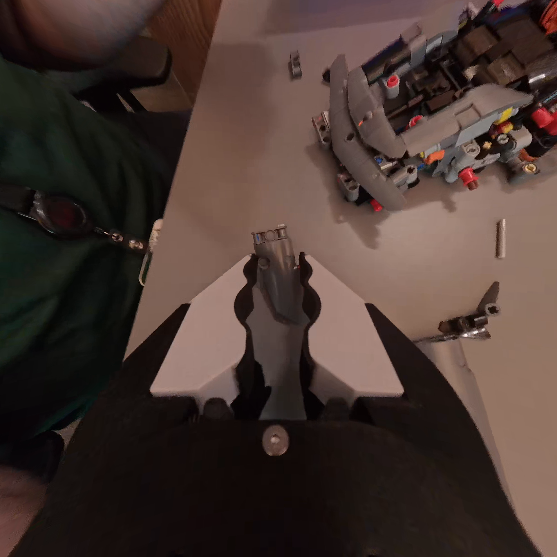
deeper of the spot at <315, 36> and the spot at <529, 375>: spot at <315, 36>
depth to the spot at <118, 256> (centimeters): 19.7
distance camera to the spot at <65, 117> (centimeters): 17.5
camera depth of the spot at <372, 200> (centimeters): 15.8
depth at the spot at <9, 278> (centimeters): 14.0
the spot at <496, 386> distance from viewpoint (centimeters): 12.6
spatial distance the spot at <118, 256> to the spot at <372, 200> (centimeters): 20.5
